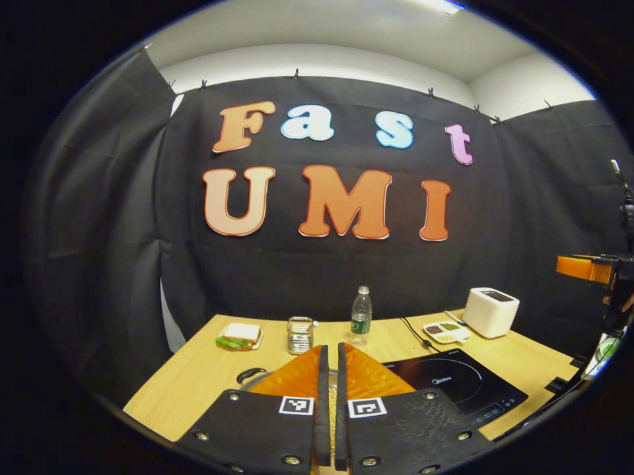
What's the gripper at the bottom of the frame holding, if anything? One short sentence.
It doesn't appear to be holding anything.

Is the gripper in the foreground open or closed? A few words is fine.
Nearly closed, just a narrow gap

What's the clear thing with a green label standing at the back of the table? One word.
Bottle

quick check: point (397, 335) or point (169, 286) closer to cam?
Point (397, 335)

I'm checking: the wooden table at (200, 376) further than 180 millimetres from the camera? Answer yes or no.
Yes

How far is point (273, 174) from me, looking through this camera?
810 millimetres

